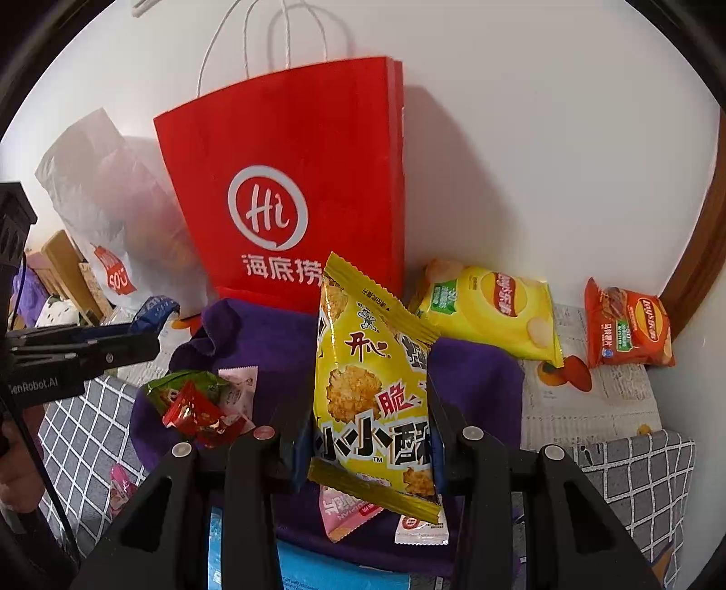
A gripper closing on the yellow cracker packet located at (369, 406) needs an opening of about 0.04 m.
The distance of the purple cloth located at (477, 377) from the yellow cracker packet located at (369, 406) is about 0.19 m.
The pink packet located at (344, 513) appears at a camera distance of 0.15 m.
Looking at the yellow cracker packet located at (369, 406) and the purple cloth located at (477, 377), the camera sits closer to the yellow cracker packet.
